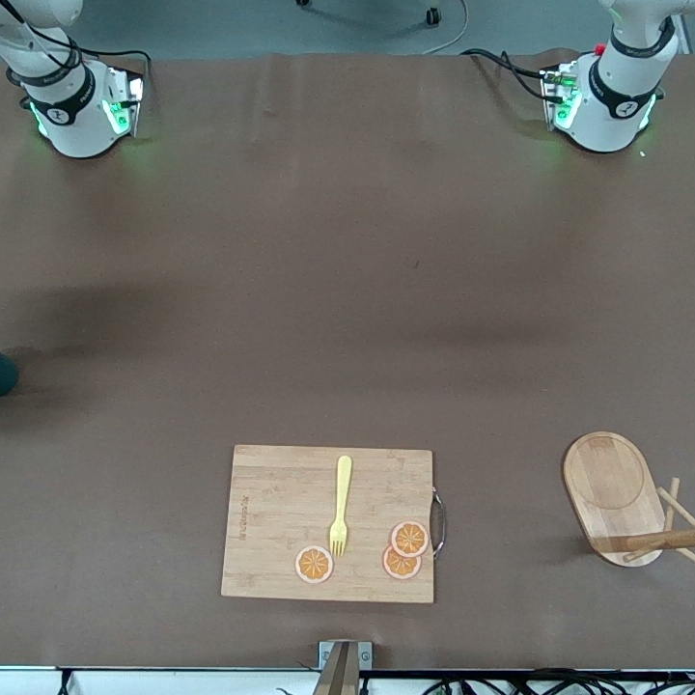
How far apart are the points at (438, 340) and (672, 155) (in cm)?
62.4
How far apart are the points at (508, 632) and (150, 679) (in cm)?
54.9
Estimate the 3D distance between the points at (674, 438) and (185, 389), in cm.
83.6
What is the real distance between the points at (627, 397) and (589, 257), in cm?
27.4
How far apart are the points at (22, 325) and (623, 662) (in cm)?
114.6
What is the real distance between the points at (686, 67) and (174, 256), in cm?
114.1
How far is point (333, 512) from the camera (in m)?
1.019
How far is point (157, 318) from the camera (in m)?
1.167
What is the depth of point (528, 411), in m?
1.087
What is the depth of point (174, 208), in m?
1.245
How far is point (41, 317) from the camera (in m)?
1.171
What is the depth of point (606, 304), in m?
1.158
